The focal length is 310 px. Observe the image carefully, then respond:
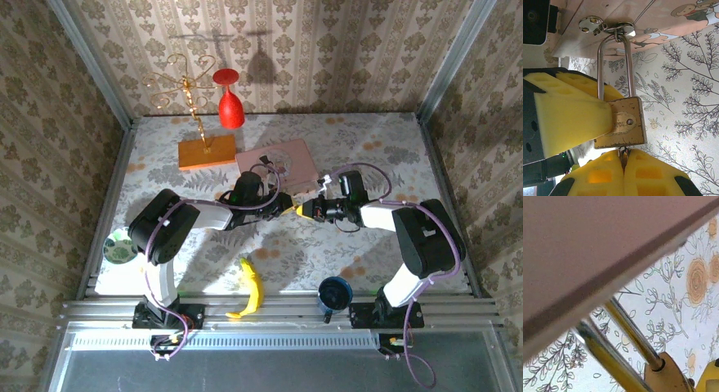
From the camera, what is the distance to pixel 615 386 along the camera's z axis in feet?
0.569

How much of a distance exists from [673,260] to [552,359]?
11.2cm

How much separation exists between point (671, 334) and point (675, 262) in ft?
0.171

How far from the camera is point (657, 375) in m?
0.091

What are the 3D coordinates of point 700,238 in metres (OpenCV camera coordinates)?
(0.066, -0.046, 0.246)

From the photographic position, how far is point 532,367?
0.430 ft

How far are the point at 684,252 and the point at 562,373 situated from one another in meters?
0.129

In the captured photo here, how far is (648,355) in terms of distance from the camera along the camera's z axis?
0.089 meters

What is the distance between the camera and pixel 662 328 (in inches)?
8.22

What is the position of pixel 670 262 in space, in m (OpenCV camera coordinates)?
(0.035, -0.022, 0.211)

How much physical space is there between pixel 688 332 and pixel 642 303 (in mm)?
71

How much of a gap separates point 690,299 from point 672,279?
3.5 centimetres

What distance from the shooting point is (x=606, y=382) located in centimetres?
16.7

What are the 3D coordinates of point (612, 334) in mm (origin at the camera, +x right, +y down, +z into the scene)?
(-4, 22, 168)

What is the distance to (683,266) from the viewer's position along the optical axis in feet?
0.743

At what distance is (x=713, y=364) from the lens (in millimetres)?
132

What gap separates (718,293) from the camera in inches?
11.34
